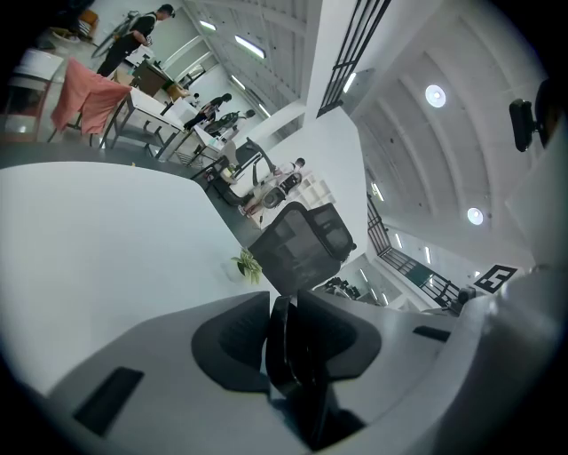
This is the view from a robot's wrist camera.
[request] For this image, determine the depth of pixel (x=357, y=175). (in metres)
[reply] 3.22 metres
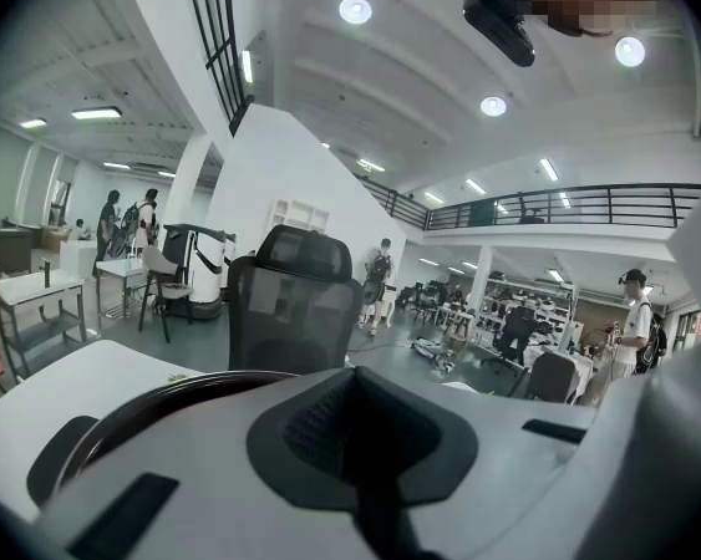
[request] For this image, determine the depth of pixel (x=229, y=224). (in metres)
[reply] 2.82 metres
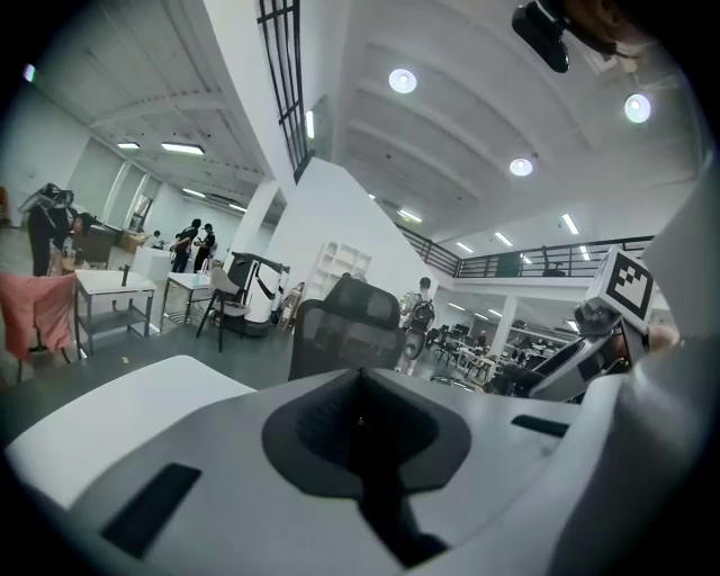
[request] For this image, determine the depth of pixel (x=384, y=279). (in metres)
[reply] 3.63 metres
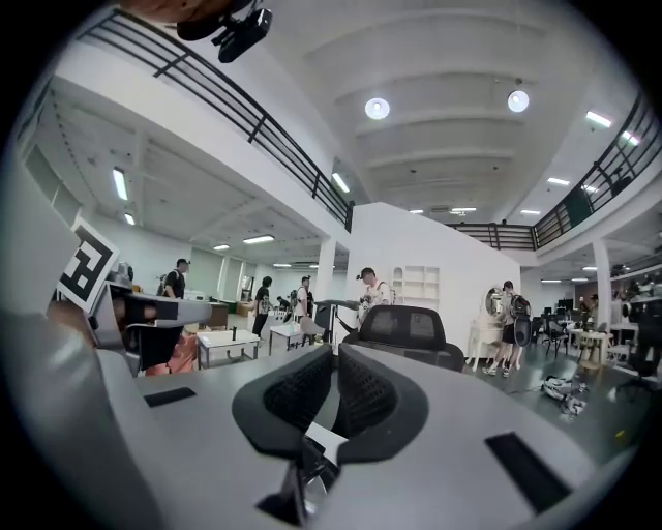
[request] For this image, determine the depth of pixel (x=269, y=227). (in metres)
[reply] 3.60 metres
